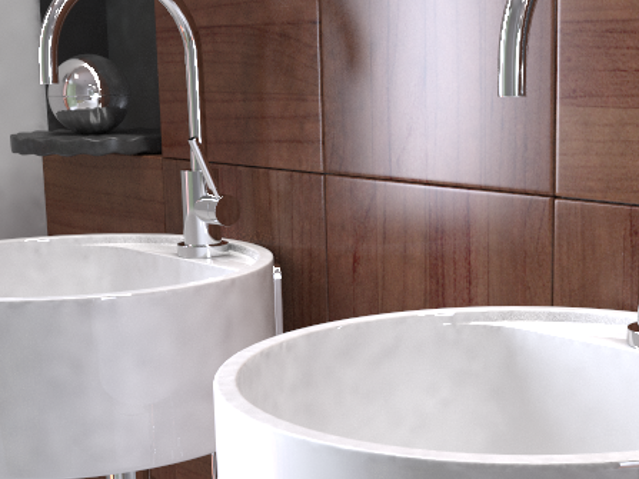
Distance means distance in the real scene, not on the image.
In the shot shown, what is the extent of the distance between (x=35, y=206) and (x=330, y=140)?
2.14 ft

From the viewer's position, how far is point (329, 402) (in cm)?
100

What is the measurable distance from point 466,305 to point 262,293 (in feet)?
0.72

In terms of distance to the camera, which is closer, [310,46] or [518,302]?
[518,302]

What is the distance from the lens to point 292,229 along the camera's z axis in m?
1.38

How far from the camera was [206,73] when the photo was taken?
148 cm

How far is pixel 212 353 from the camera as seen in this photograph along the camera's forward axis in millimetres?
1212

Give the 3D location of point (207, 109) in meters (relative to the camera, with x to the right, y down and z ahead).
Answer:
(-0.13, -0.15, 1.49)

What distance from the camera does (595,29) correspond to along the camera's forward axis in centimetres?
103

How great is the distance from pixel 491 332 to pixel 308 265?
369 millimetres

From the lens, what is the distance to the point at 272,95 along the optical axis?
1.39 m

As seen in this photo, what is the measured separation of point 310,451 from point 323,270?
0.65m

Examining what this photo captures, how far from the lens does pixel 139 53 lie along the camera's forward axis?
1.81 m

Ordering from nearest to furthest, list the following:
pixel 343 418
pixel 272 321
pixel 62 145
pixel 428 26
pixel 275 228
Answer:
1. pixel 343 418
2. pixel 428 26
3. pixel 272 321
4. pixel 275 228
5. pixel 62 145

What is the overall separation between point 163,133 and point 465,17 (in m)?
0.53

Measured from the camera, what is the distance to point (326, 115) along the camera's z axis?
1.32m

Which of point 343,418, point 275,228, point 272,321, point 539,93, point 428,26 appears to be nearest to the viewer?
point 343,418

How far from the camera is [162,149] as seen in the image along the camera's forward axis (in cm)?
157

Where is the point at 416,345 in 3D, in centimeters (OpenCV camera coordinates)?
(8, 9, 104)

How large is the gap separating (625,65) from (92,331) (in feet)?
1.70

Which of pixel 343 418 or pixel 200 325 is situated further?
pixel 200 325

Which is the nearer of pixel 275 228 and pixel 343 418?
pixel 343 418

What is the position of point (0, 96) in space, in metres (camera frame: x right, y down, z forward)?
(-0.43, -0.19, 1.78)
